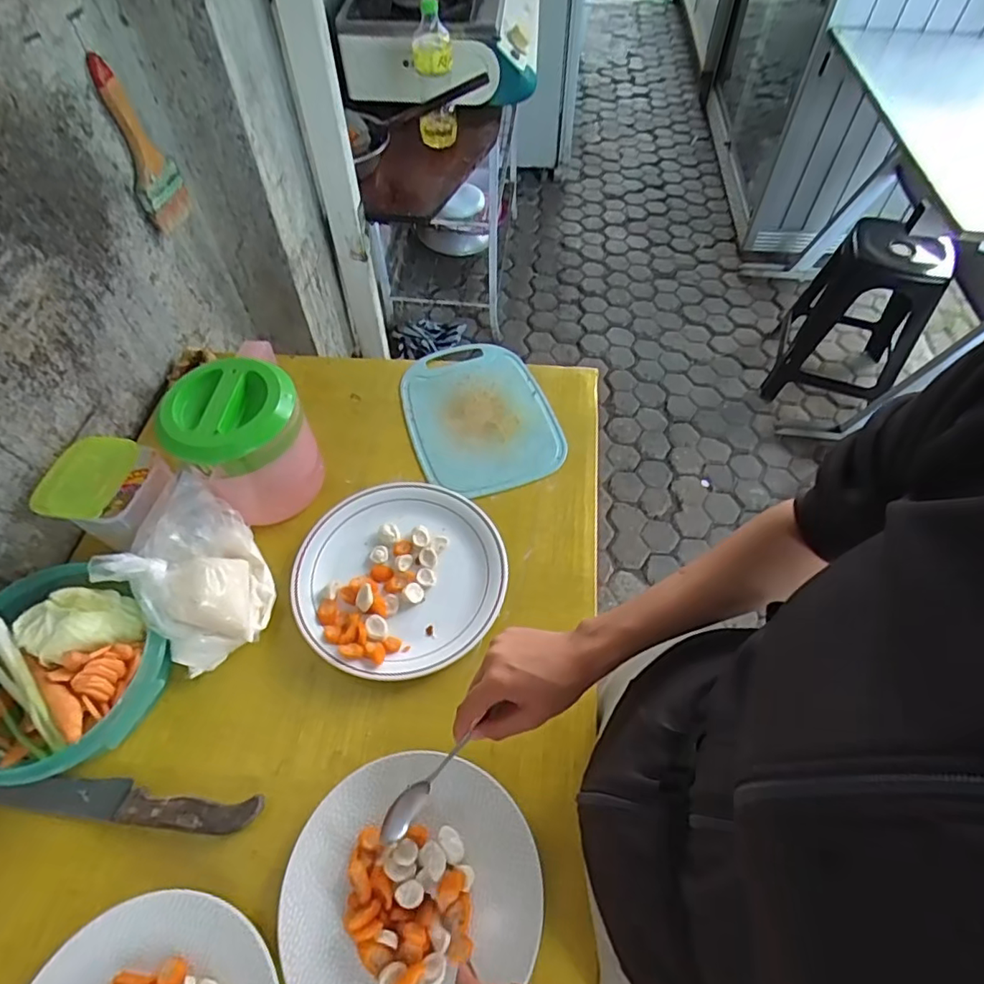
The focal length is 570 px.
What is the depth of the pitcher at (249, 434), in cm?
63.9
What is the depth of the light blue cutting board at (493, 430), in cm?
76.7
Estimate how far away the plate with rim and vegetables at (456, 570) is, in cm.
62.1
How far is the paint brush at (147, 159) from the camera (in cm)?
75.3
